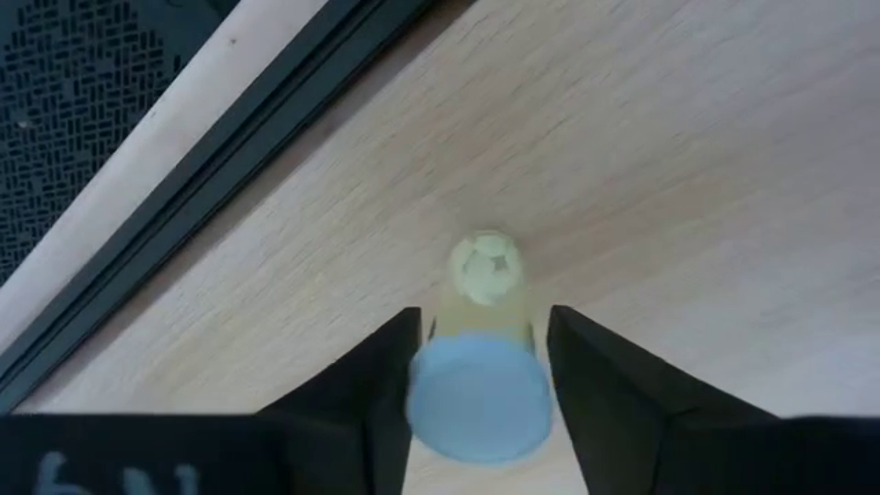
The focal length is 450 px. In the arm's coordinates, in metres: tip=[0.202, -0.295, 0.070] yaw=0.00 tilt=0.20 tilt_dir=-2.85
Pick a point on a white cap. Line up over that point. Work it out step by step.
White cap: at (477, 400)
Where the gripper would land: (486, 326)
Gap right in the image ~ 0.002 m
Gap up in the image ~ 0.003 m
Image right, in the arm's axes = (cos(yaw), sin(yaw)) = (cos(0.00), sin(0.00)) = (1.000, 0.000)
Image up, in the arm's axes = (-sin(yaw), cos(yaw)) = (0.000, 1.000)
Move = gap right * image right + gap up * image up = 0.002 * (1.000, 0.000) + 0.003 * (0.000, 1.000) = (0.002, 0.003) m
Goal = tip + move = (0.202, -0.295) + (0.002, 0.003) = (0.204, -0.292) m
Length of the move = sqrt(0.002**2 + 0.003**2) = 0.004 m
Lined up already (within 0.02 m)? 0.004 < 0.02, so yes
